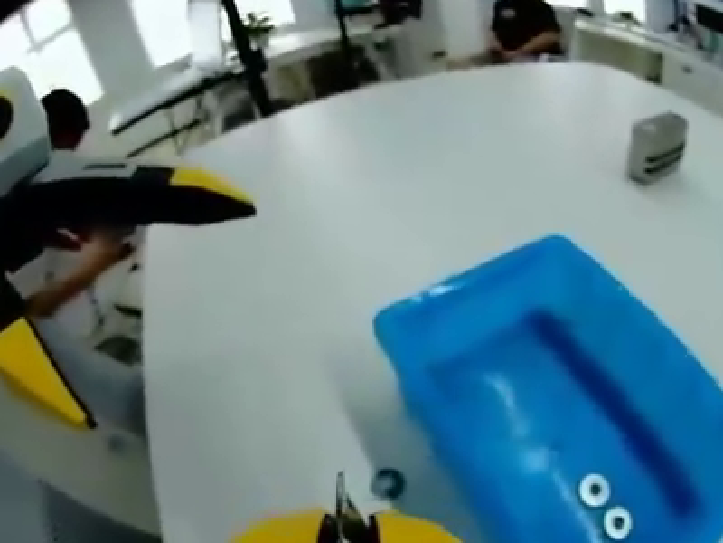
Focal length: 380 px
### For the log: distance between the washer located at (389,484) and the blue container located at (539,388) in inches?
approx. 3.7 inches

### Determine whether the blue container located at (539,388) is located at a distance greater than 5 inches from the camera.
yes

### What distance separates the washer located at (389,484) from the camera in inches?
approx. 6.3 inches

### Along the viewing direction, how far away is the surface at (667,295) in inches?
approx. 8.5 inches

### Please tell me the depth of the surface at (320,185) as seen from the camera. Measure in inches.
approx. 15.6 inches

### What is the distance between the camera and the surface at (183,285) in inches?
approx. 12.1 inches

